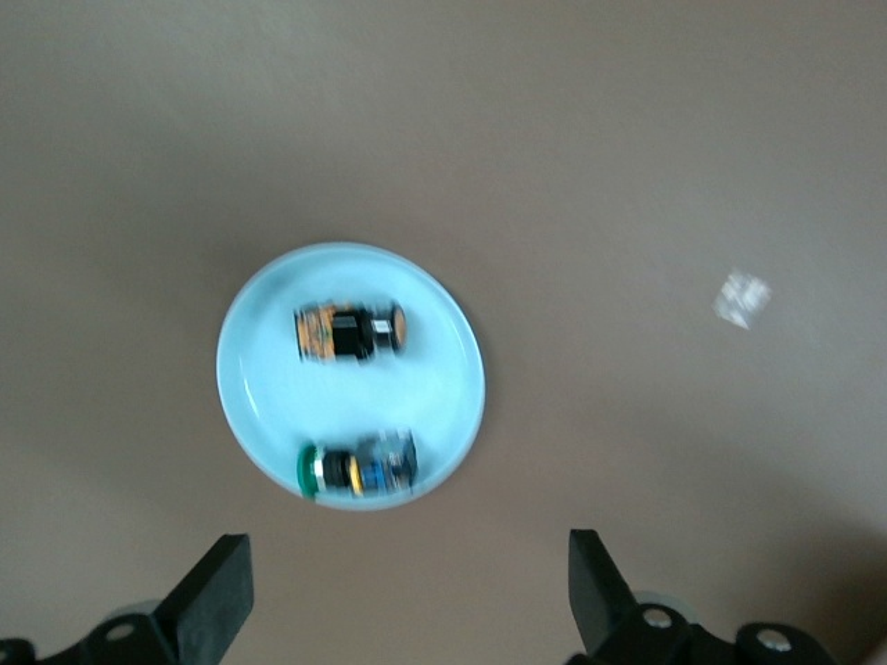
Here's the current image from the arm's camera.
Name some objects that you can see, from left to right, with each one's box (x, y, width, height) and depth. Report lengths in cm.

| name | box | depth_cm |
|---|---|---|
| light blue plate | [216, 242, 269, 268] | 38.8 |
| black and orange bottle | [295, 303, 112, 57] | 34.6 |
| bottle with green cap | [297, 429, 120, 70] | 35.7 |
| clear plastic piece | [714, 270, 58, 60] | 34.8 |

